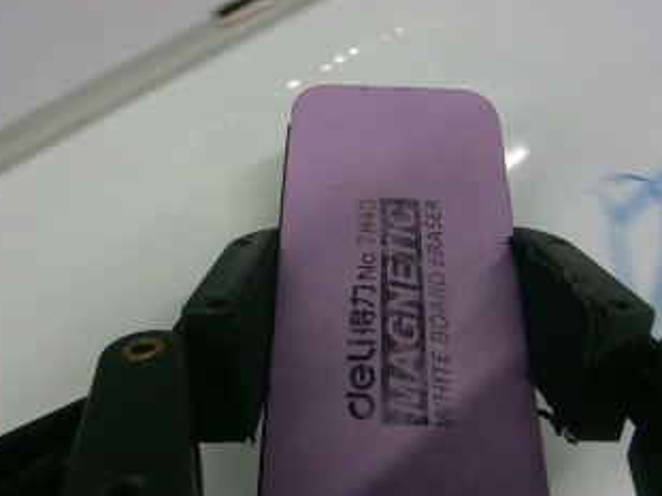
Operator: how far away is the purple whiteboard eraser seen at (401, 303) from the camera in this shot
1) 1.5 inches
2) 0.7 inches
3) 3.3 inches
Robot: 3
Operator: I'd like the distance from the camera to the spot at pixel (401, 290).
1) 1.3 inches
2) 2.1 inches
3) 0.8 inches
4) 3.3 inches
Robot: 4
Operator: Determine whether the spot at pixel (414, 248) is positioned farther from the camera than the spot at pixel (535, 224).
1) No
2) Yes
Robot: 1
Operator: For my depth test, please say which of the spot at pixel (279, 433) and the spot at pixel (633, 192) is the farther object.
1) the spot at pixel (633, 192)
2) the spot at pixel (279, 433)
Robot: 1
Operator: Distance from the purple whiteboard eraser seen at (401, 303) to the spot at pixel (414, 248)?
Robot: 0.4 inches.
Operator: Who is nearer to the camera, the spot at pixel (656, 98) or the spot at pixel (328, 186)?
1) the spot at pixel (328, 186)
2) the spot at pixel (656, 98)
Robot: 1
